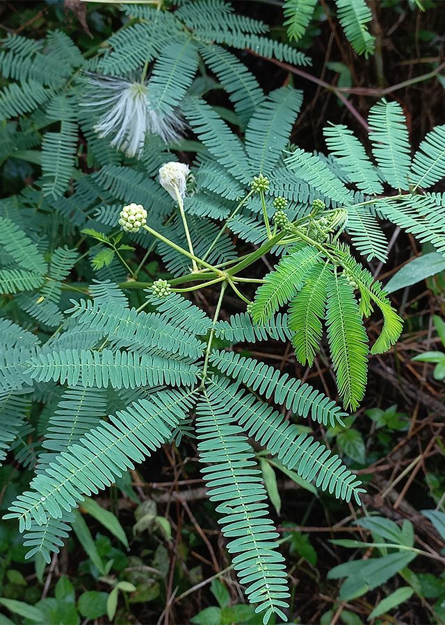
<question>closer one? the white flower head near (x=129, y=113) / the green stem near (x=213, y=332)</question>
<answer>the green stem</answer>
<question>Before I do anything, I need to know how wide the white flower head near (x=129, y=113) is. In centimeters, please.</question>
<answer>3.7 cm</answer>
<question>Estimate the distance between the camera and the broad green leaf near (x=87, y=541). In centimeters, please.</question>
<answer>28.5 cm</answer>
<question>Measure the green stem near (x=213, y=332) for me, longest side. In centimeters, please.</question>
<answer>4.2 cm</answer>
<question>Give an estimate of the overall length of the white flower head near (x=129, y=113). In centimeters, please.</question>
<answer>5.4 cm</answer>
